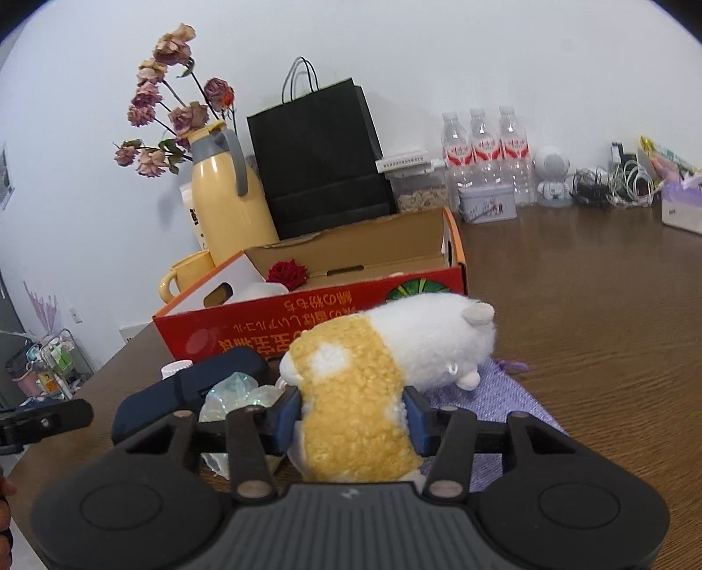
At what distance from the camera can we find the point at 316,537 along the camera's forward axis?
0.142ft

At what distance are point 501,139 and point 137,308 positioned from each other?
1.312 meters

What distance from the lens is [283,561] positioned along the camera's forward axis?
0.038 meters

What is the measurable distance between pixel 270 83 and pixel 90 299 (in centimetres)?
122.4

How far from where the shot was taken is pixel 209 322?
0.302m

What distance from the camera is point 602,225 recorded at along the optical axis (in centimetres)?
41.8

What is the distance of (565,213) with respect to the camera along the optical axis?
1.681 ft

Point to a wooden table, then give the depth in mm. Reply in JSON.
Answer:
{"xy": [592, 307], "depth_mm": 248}

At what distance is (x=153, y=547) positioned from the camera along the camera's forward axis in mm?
34

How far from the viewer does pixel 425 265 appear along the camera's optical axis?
17.07 inches

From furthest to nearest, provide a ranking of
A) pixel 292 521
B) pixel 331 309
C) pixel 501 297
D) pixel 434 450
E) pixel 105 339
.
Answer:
pixel 105 339 > pixel 501 297 > pixel 331 309 > pixel 434 450 > pixel 292 521

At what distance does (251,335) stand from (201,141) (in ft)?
1.437

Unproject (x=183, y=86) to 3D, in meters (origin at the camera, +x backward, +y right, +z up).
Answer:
(-0.645, -0.464, 0.635)

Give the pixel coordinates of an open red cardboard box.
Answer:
[332,312]

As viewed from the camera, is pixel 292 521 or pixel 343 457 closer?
pixel 292 521

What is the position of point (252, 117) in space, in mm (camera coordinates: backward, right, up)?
(-586, -212, 428)

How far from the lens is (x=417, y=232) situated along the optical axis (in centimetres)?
44.0

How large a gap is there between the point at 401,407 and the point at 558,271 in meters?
0.317

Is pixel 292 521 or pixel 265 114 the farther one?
pixel 265 114
